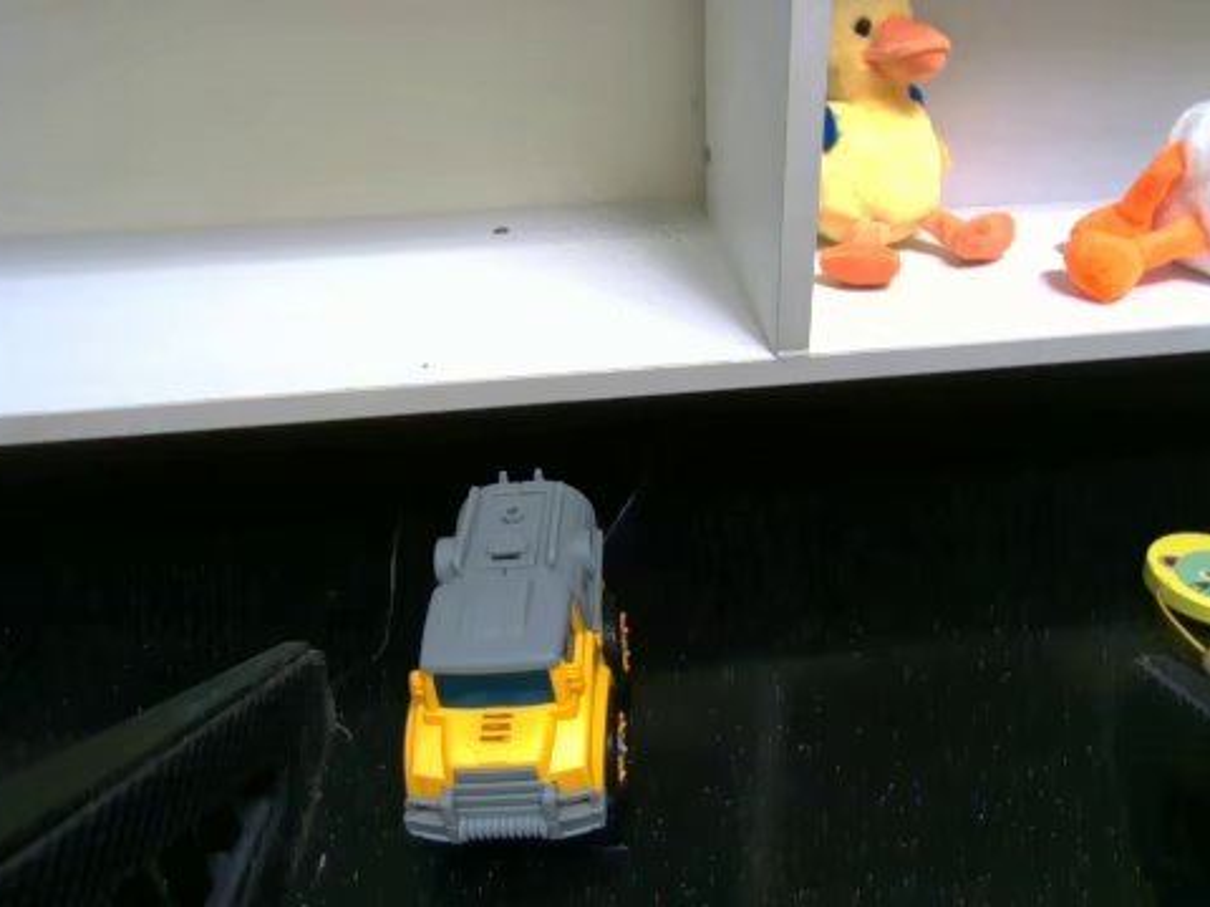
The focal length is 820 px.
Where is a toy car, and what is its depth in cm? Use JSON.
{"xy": [518, 684], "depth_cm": 22.2}
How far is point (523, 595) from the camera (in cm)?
23.5
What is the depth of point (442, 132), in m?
0.428
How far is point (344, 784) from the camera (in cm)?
26.1
